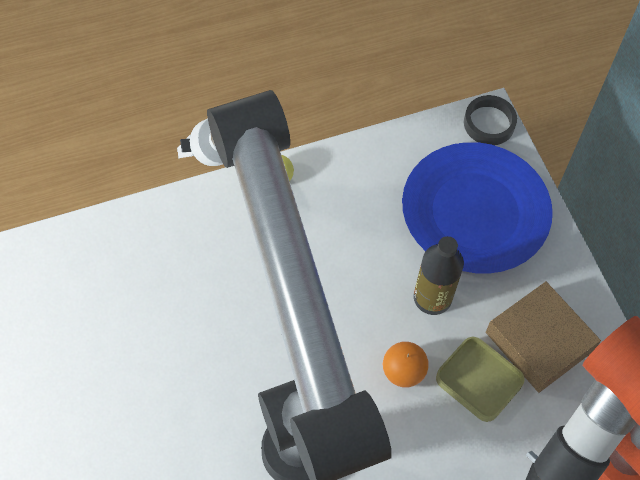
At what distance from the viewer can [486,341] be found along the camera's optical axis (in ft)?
6.01

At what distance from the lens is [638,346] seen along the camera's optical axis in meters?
1.24

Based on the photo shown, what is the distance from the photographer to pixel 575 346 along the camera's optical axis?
1783 mm

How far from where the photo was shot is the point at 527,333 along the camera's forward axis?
1.79 meters

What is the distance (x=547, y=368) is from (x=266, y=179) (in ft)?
1.94

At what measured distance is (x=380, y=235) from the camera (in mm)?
1919

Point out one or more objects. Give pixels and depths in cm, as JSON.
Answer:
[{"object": "tray", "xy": [480, 379], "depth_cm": 179.8}]

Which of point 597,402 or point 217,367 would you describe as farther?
point 217,367

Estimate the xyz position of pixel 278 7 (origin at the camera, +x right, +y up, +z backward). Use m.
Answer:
(-0.114, 0.638, -3.035)

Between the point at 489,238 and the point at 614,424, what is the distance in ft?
2.25

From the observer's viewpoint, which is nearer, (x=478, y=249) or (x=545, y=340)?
(x=545, y=340)

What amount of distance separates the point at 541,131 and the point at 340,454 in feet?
5.83

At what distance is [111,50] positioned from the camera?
2948mm

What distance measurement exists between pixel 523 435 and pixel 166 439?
565 millimetres

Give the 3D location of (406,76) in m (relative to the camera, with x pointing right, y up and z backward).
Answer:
(0.230, 0.434, -2.940)

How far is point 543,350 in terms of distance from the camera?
1.78 m

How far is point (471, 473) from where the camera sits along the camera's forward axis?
1.73 metres

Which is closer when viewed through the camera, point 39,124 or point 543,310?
point 543,310
